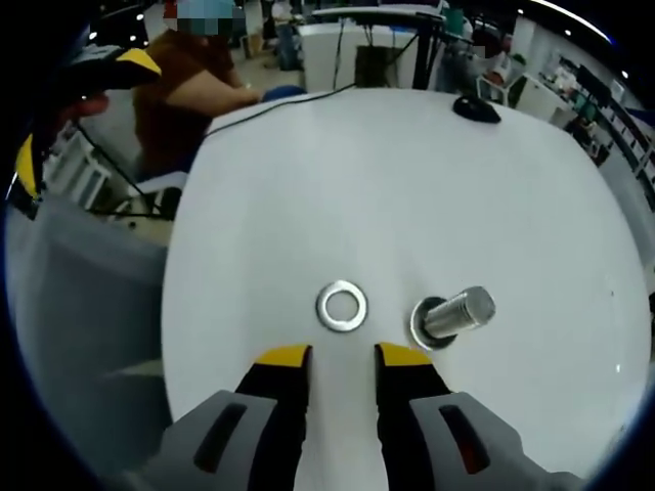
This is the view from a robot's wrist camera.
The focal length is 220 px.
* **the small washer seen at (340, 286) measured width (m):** 0.035
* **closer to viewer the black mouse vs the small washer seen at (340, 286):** small washer
